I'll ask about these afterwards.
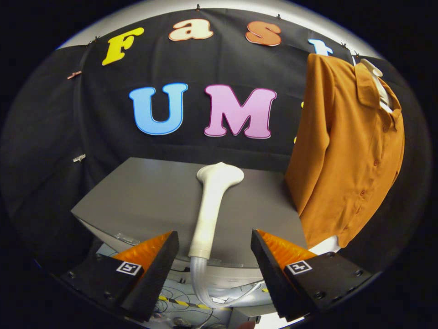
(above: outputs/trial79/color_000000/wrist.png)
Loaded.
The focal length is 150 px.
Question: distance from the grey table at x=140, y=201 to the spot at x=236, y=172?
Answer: 236 mm

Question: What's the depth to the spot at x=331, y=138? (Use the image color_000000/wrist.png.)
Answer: 209 mm

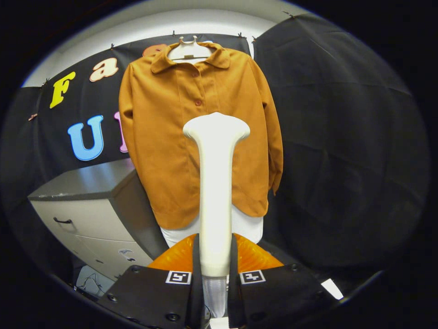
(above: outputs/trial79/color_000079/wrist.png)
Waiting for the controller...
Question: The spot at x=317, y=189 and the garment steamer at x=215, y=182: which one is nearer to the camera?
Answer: the garment steamer at x=215, y=182

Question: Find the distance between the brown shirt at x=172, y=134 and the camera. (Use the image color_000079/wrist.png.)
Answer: 358 mm

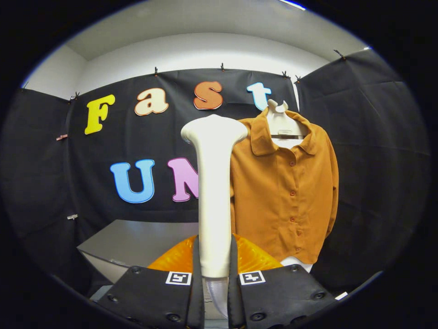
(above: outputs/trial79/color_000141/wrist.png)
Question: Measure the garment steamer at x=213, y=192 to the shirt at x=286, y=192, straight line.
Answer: 344 mm

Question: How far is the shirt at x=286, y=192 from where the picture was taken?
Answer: 399 mm

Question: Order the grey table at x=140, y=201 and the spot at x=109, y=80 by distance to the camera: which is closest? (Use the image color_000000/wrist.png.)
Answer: the grey table at x=140, y=201

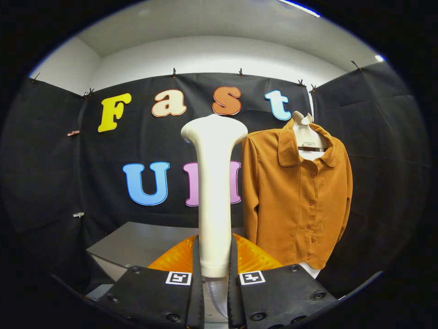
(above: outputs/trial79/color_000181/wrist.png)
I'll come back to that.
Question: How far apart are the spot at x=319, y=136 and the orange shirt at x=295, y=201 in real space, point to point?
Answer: 256 mm

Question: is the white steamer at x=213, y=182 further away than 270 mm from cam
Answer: no

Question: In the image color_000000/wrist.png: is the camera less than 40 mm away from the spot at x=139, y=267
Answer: no

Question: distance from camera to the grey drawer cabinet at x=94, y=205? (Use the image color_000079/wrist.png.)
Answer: 218 mm

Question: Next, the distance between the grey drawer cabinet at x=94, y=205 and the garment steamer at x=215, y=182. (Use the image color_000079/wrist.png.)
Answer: 281 mm

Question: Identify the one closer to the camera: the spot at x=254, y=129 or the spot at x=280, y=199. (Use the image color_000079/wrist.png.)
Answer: the spot at x=254, y=129

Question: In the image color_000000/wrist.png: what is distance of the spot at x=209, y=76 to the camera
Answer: 581 mm

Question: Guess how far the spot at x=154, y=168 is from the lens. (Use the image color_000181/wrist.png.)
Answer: 844 mm

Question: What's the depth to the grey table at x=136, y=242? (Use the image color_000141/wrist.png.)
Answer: 369 mm

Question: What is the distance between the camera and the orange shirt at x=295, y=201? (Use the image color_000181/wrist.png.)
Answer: 387 mm

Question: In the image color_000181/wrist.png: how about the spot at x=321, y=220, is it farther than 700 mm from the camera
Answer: no

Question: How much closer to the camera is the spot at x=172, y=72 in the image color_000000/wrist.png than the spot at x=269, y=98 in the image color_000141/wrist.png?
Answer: 428 mm

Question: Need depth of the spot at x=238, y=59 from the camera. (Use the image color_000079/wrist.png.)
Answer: 336 mm

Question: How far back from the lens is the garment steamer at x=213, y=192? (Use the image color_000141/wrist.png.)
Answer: 128 mm

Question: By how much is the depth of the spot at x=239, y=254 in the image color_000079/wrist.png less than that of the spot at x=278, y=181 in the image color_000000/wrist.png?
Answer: 280 mm

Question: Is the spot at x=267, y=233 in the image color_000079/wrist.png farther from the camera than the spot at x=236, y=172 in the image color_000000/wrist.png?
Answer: yes

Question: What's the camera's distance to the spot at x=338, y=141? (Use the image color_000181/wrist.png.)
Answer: 418 mm

